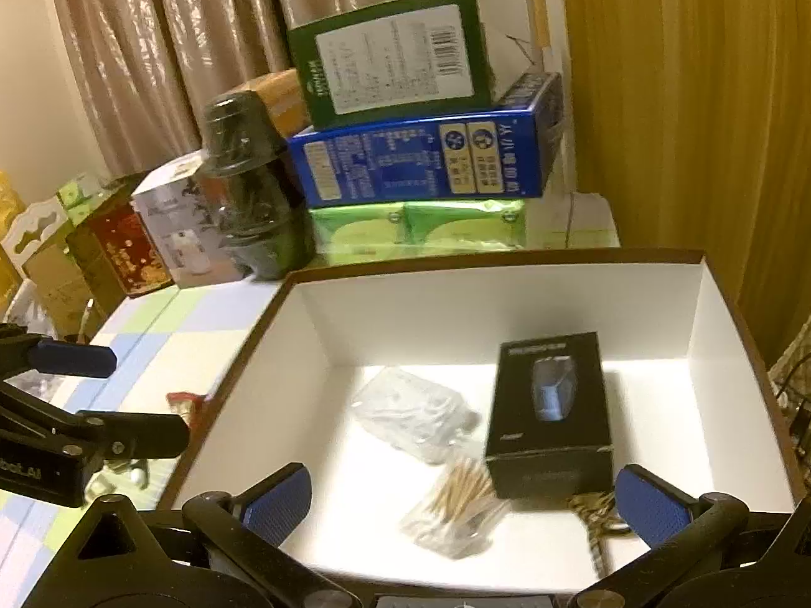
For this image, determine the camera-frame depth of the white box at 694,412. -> Roughly 34.2 cm
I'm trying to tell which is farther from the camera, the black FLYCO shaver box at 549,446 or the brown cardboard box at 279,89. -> The brown cardboard box
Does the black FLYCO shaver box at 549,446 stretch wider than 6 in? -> No
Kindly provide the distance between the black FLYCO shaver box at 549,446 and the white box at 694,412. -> Roughly 15.4 cm
